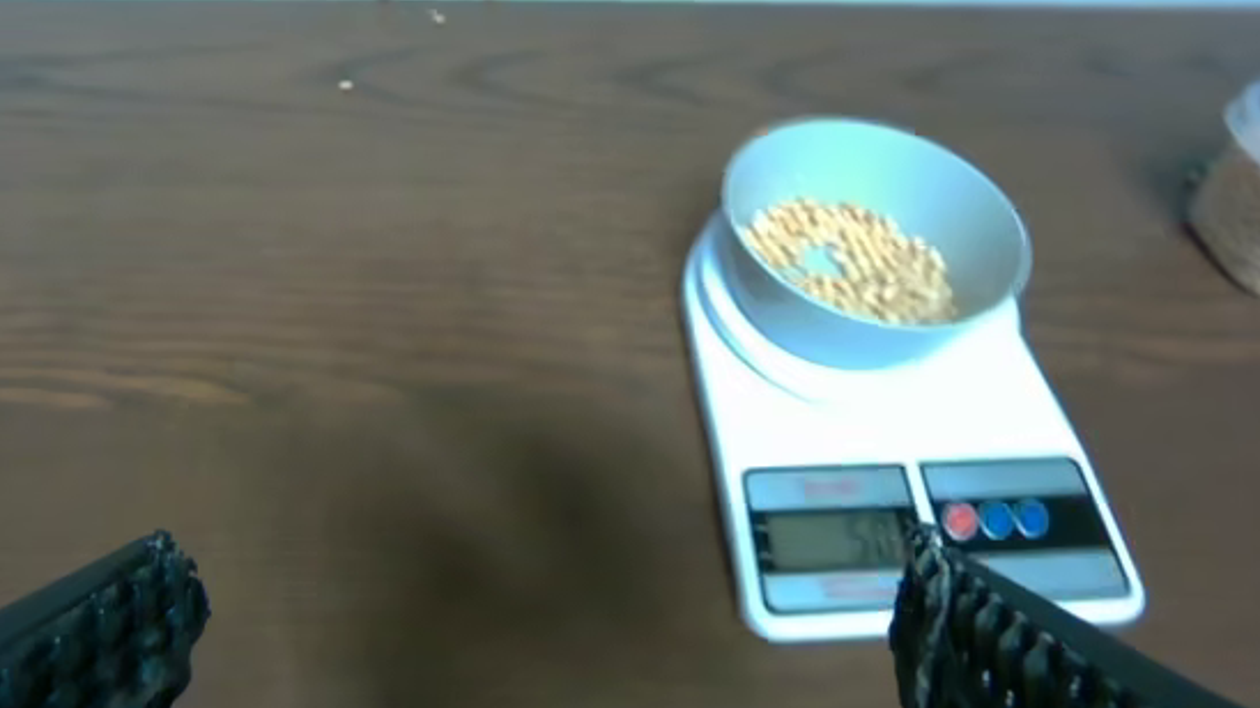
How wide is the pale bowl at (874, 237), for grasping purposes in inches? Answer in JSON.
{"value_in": 4.6}

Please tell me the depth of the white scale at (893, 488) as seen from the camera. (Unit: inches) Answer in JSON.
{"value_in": 11.5}

